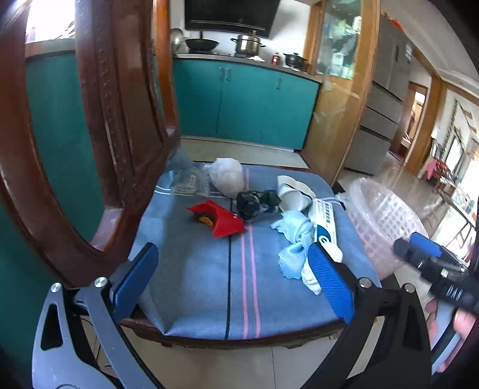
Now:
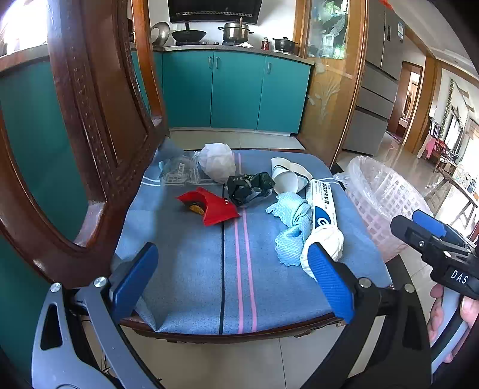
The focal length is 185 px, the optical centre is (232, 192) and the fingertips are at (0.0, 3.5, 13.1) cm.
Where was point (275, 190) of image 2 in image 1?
[280, 207]
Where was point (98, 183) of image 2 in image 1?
[117, 190]
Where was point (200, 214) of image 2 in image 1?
[209, 226]
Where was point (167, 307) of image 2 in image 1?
[176, 312]
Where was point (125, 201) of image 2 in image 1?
[139, 209]
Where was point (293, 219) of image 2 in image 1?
[296, 236]
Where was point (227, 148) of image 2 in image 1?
[237, 164]
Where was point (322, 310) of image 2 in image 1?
[320, 320]
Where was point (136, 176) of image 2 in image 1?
[149, 184]
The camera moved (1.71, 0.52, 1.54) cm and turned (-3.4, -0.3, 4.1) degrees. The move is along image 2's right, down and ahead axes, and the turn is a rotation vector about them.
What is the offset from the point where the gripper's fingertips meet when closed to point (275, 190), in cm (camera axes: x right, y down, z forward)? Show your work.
In image 1: (280, 207)
Lens distortion: small
With the camera's turn undone = (280, 207) rotated by (3.4, 0.3, -4.1) degrees = (281, 193)
Parallax in x = 281 - 275 = 6 px, too small to triangulate
Estimated depth ≈ 32.9 cm
Right of the camera ≈ 7.9 cm
Down from the camera ≈ -0.4 cm
Offset = (right, down, depth) - fingertips = (7.9, -0.4, 32.9) - (0.0, 3.5, 13.1) = (7.9, -3.9, 19.8) cm
Between the fingers? no
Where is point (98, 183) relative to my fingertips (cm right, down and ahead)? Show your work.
In image 1: (117, 190)
Lens distortion: too large to triangulate
Estimated depth ≈ 15.6 cm
Right of the camera ≈ -14.0 cm
Down from the camera ≈ -1.0 cm
Offset = (right, down, depth) - fingertips = (-14.0, -1.0, 15.6) - (0.0, 3.5, 13.1) = (-14.0, -4.5, 2.5) cm
Between the fingers? no
